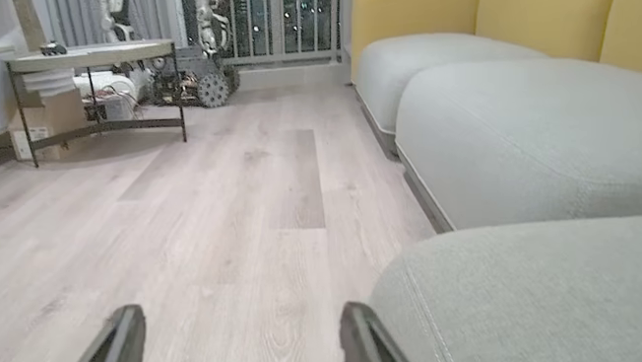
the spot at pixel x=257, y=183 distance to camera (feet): 5.9
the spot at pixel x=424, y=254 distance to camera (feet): 1.8
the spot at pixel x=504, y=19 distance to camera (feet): 8.2
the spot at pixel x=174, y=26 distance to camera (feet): 12.2
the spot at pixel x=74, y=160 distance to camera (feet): 7.3
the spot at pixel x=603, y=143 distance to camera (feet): 2.7
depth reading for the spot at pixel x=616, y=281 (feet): 1.4
